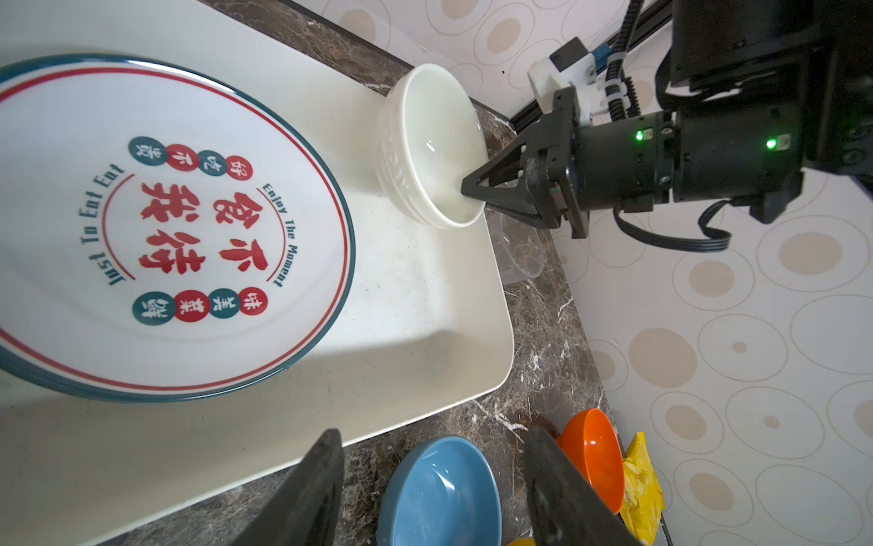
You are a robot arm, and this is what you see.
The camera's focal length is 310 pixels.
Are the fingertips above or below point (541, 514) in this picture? In the picture, the fingertips are above point (541, 514).
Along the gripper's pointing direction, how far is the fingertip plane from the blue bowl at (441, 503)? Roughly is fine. 4 inches.
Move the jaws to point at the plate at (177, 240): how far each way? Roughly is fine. Roughly 6 inches to the left and 1 inch up.
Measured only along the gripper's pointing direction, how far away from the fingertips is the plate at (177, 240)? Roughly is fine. I'd say 5 inches.
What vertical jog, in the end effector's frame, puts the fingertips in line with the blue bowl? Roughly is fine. Offset is 8 inches down.
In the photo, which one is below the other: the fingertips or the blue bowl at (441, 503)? In the photo, the blue bowl at (441, 503) is below the fingertips.
